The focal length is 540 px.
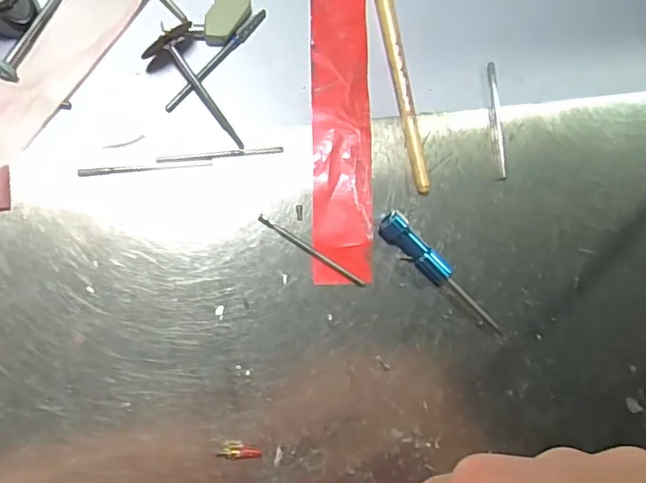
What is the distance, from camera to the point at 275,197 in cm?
18.9

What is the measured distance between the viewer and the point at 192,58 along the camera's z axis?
7.37 inches

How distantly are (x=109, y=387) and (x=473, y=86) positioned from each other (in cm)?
16.9

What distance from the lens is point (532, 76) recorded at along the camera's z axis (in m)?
0.21

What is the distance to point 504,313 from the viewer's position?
0.669 feet

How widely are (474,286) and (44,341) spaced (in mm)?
151

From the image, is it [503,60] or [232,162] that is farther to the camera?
[503,60]

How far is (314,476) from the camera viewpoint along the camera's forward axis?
0.612 feet

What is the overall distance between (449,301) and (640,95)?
117 millimetres

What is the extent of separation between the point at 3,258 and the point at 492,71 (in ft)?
0.61

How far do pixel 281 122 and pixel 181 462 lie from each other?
0.12m

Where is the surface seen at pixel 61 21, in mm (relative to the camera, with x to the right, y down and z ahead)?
(-88, -74, 178)

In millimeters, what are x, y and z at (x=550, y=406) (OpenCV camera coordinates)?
(85, 62, 205)

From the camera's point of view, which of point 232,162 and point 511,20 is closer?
point 232,162

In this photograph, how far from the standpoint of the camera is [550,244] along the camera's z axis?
0.692 ft

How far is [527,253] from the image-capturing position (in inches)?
8.21

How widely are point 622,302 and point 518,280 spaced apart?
4.5 cm

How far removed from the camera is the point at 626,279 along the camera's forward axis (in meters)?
0.22

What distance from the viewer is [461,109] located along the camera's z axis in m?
0.21

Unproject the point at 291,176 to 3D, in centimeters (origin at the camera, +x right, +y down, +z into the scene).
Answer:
(-1.1, -2.3, 19.0)

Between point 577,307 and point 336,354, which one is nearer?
point 336,354
